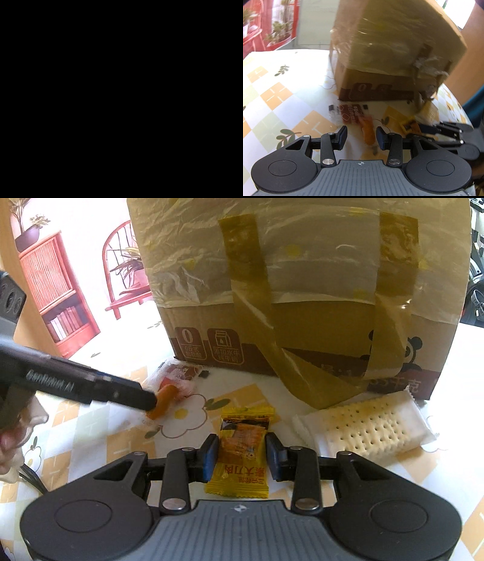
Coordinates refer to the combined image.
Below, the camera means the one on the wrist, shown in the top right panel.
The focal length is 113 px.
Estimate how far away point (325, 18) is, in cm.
105.7
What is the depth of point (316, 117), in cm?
16.5
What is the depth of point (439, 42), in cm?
13.2
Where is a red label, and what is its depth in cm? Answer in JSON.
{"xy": [350, 113], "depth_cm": 18.8}
